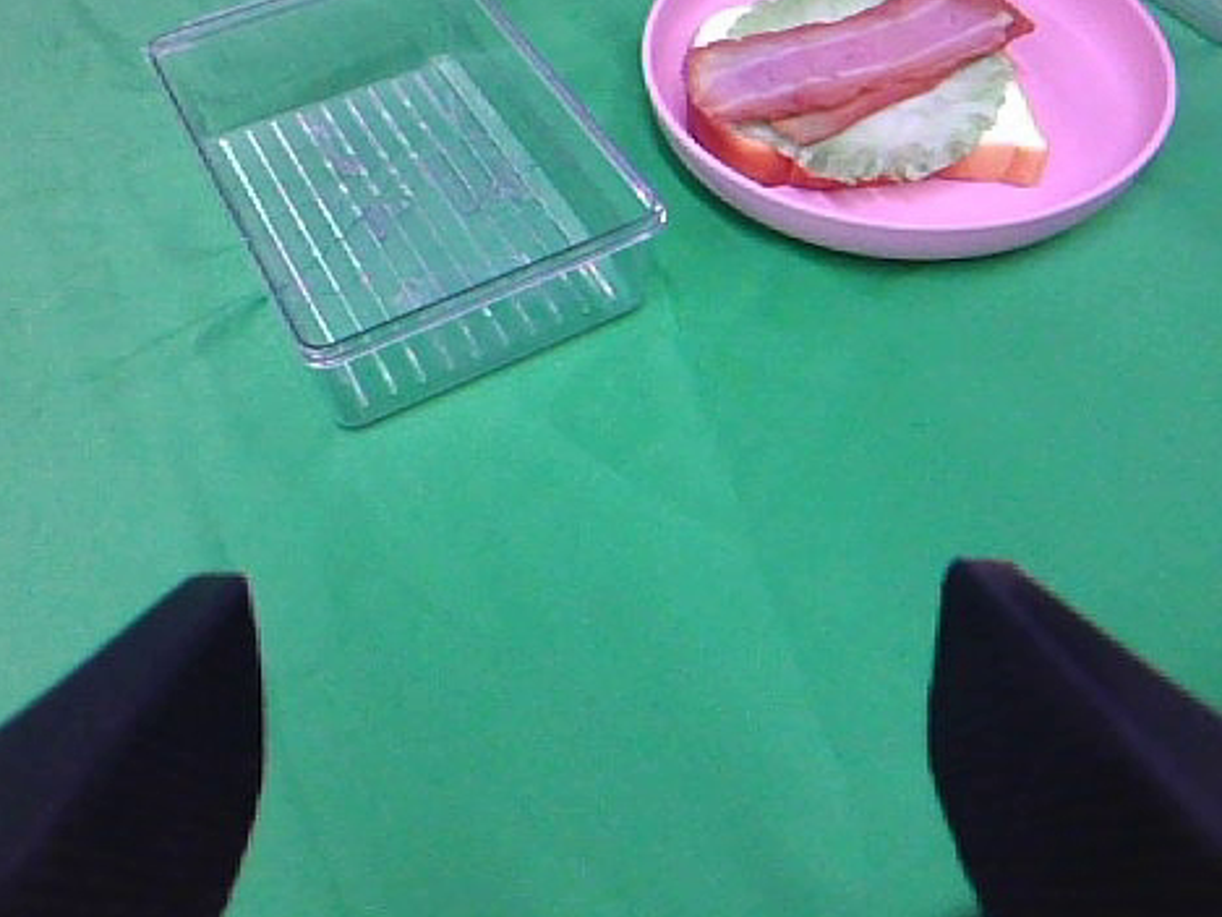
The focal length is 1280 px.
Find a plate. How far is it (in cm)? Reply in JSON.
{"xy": [1097, 69], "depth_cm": 54.1}
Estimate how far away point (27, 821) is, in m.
0.08
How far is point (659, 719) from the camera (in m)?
0.37
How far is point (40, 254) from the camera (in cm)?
50.2
